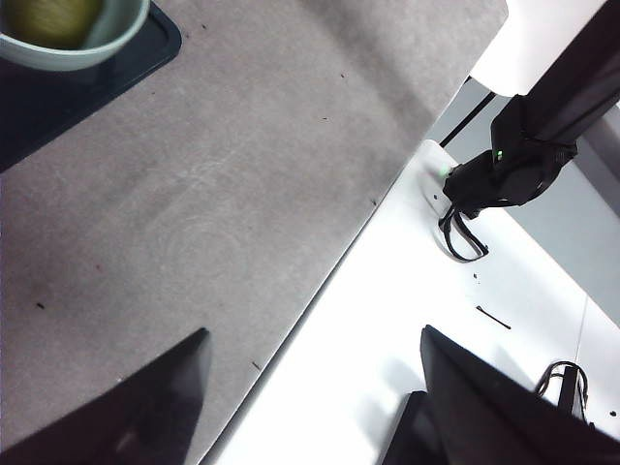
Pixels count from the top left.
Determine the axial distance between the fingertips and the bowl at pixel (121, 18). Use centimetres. Approximately 25.3 centimetres.
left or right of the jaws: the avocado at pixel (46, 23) Left!
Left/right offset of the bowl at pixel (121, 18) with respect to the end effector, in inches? Looks like 5.7 inches to the left.
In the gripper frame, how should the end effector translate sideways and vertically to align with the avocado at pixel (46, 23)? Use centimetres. Move the gripper 18.9 centimetres to the left and 10.0 centimetres up.
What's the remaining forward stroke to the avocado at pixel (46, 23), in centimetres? About 23.1 centimetres.
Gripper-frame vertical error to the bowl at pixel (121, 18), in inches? The up/down move of the end effector in its own frame that lines it up with the bowl at pixel (121, 18) is 4.1 inches up.
